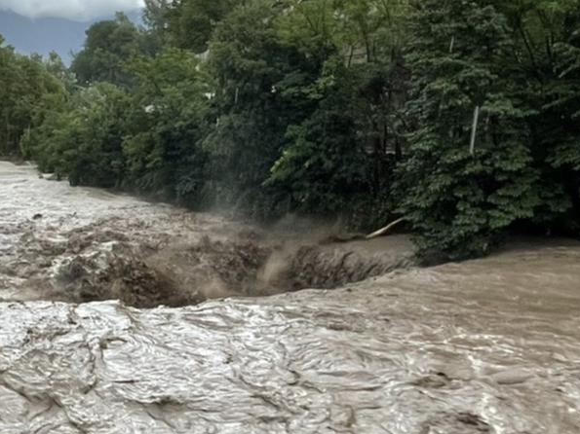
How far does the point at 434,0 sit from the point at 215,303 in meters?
10.4

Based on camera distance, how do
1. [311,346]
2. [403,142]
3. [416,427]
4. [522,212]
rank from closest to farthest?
1. [416,427]
2. [311,346]
3. [522,212]
4. [403,142]

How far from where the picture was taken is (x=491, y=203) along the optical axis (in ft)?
61.1

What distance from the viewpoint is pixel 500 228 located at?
1817 centimetres

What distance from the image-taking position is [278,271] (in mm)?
22364

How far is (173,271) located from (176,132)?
12.1 metres

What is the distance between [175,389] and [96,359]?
1.74 m

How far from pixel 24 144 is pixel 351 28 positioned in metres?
36.4

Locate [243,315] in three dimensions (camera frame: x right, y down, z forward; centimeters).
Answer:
(-89, 183, 1300)

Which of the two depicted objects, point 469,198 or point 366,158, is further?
point 366,158

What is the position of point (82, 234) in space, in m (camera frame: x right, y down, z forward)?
(-7.11, 0.57, 23.36)

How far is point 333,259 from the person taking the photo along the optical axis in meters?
21.1

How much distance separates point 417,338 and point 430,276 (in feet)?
15.9

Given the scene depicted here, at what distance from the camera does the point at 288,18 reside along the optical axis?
2536 cm

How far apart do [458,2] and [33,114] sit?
145 feet

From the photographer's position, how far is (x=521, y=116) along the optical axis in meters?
17.8

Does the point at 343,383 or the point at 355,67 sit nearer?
the point at 343,383

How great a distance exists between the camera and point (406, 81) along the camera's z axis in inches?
895

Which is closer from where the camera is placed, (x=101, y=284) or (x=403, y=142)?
(x=101, y=284)

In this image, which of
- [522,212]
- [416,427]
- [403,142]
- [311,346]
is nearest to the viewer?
[416,427]

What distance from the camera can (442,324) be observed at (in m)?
12.3

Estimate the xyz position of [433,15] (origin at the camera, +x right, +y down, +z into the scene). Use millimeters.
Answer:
(3760, -5380, 18754)

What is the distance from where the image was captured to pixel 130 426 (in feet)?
27.0
